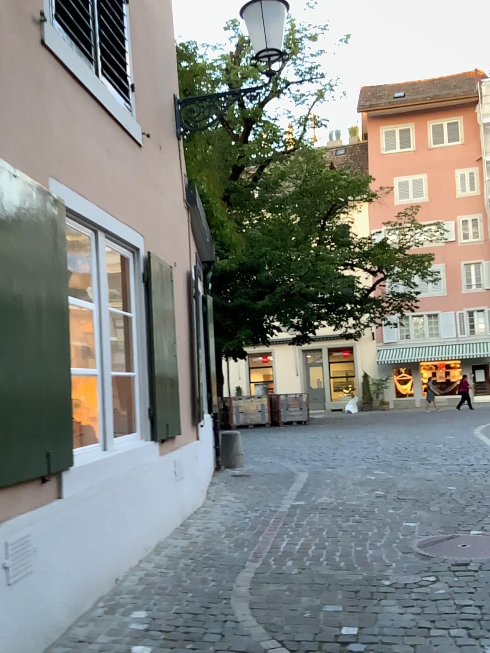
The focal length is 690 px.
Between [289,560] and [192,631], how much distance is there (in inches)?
52.3

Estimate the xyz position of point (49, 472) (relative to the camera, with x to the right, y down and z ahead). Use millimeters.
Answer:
(-986, 738, 3466)

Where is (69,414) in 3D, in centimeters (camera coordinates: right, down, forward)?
(-99, 49, 387)

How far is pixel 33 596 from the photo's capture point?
319 centimetres

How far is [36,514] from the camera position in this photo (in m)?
3.30

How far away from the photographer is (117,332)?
486 centimetres

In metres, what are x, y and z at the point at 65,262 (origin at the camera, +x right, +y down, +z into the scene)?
(-1.01, -0.36, 3.90)

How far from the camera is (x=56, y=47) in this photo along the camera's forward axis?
13.4 ft

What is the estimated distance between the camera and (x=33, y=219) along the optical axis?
3.45 meters

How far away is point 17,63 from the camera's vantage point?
3.50m

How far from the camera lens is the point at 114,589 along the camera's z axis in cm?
411

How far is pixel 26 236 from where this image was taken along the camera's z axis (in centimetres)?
335

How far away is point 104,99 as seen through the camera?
4833mm
